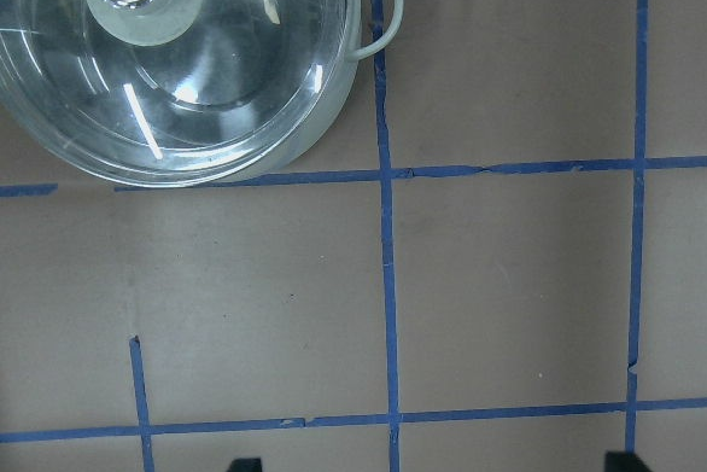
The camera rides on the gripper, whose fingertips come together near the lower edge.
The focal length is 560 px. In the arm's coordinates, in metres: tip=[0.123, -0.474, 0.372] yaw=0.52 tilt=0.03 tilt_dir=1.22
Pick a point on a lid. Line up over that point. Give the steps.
Lid: pixel (181, 70)
Going straight down, the gripper lands at: (393, 289)
Offset right in the image ≈ -0.163 m
Offset up in the image ≈ 0.187 m
Image right, in the arm's axes = (cos(yaw), sin(yaw)) = (cos(0.52), sin(0.52)) = (0.868, 0.497)
Image up, in the arm's axes = (-sin(yaw), cos(yaw)) = (-0.497, 0.868)
Move = offset right * image right + offset up * image up = -0.163 * (0.868, 0.497) + 0.187 * (-0.497, 0.868) = (-0.234, 0.081) m
Goal = tip + move = (0.123, -0.474) + (-0.234, 0.081) = (-0.111, -0.393) m
Distance to move = sqrt((-0.234)^2 + 0.081^2) = 0.248 m
Lined up to begin with (within 0.02 m)? 0.248 >= 0.02, so no
